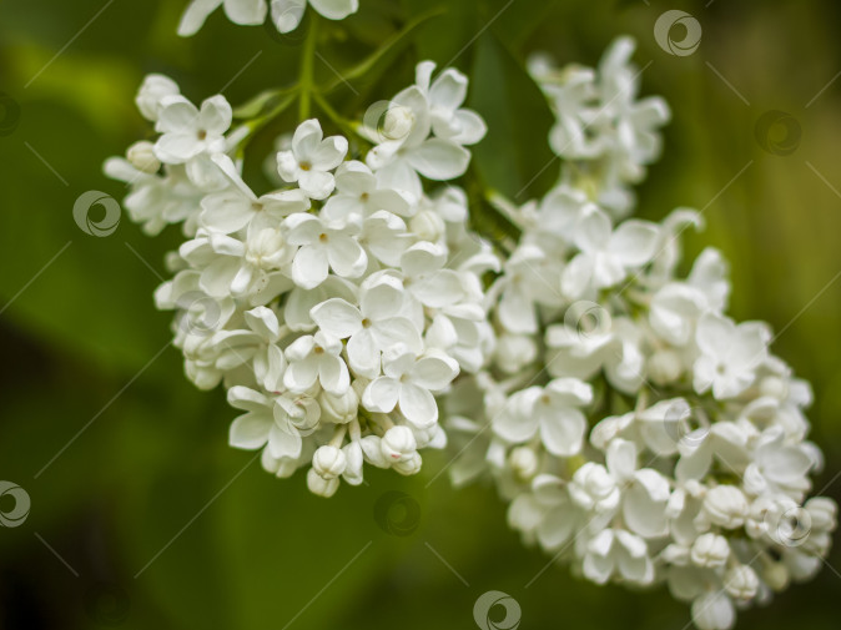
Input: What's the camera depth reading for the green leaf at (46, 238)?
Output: 11.6 inches.
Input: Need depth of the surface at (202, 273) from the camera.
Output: 8.9 inches.
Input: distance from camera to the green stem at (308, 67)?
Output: 9.5 inches.
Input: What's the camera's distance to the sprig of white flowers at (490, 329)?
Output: 9.7 inches.
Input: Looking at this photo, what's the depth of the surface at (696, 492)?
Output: 9.6 inches.
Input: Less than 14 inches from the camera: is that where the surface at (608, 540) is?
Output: Yes.
